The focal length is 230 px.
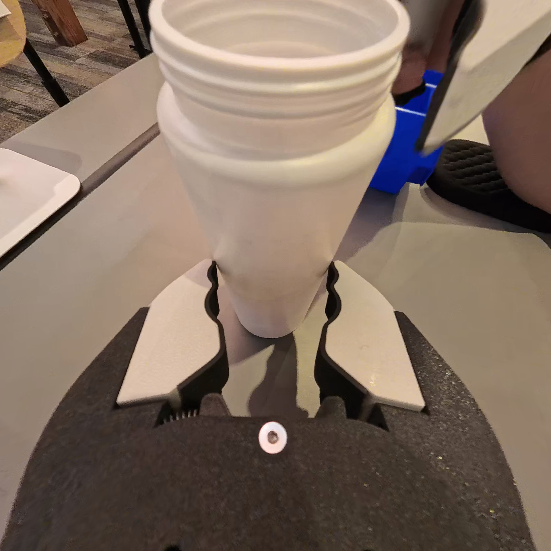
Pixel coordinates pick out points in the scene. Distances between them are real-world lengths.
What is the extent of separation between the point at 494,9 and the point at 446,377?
0.352 ft

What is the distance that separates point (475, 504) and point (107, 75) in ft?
8.970

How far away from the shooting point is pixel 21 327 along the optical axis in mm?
213

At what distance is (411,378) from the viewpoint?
0.066m

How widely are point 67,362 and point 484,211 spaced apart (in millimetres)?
490

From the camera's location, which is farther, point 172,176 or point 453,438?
point 172,176

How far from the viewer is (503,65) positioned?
0.225ft

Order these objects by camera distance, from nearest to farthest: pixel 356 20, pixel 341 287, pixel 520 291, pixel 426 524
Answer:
pixel 426 524, pixel 356 20, pixel 341 287, pixel 520 291

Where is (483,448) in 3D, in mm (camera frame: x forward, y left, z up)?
(52, -47, -39)

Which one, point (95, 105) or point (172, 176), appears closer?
point (172, 176)

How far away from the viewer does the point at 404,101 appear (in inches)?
6.57

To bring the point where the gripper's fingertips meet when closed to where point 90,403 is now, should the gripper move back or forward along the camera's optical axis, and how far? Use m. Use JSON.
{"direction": "back", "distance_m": 0.086}

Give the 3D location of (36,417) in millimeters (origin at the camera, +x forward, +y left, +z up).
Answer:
(181, 187, -112)

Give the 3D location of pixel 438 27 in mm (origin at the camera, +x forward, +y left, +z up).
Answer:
(127, -90, 136)

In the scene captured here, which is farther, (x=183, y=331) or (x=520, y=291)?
(x=520, y=291)

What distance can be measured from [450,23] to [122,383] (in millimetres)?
224

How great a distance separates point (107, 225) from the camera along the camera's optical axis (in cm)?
27.0

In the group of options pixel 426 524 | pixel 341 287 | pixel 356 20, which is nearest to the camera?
pixel 426 524

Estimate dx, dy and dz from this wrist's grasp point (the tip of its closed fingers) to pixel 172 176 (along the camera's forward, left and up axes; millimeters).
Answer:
(167, 139, 125)

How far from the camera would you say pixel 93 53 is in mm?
1959

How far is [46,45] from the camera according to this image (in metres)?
1.999

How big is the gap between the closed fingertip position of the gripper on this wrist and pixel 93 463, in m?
0.113

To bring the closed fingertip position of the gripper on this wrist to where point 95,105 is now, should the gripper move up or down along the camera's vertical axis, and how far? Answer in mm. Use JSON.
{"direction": "up", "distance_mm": 272}

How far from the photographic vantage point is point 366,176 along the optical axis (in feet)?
0.225

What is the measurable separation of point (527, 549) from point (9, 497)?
278 mm

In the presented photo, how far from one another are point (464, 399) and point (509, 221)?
1.181 feet

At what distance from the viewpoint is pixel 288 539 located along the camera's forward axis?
0.037 m
